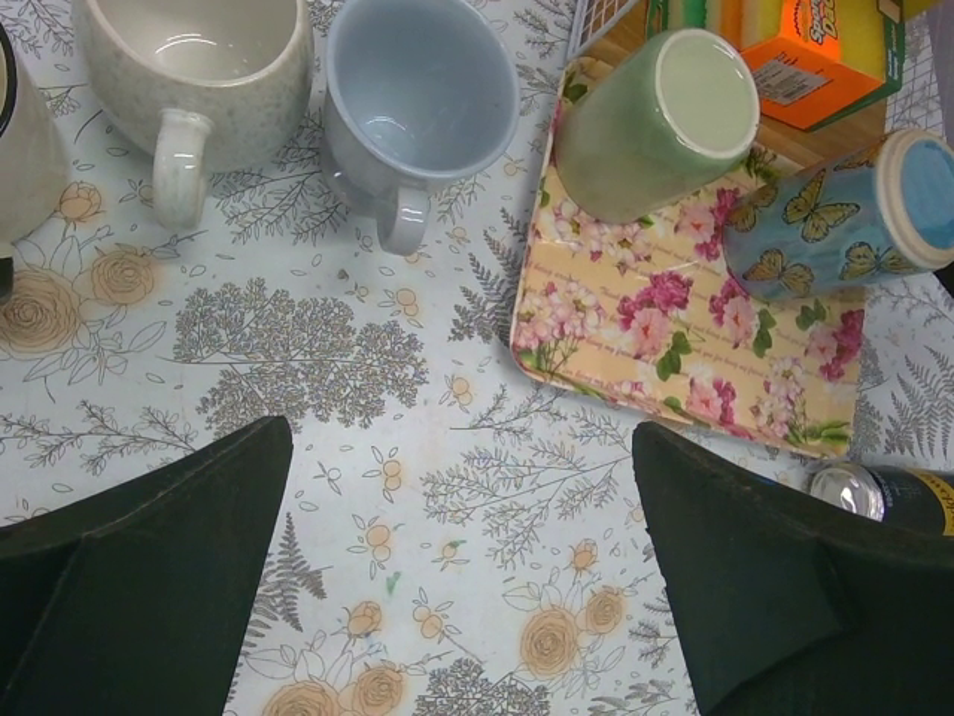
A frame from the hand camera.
**Question:** To extend this photo's scene beyond the green mug, continuing away from the gripper, should I add canvas on the left or right edge?
**Answer:** Right

**Question:** Would a small move of the gripper to the camera's left take it farther from the green mug?
**Answer:** Yes

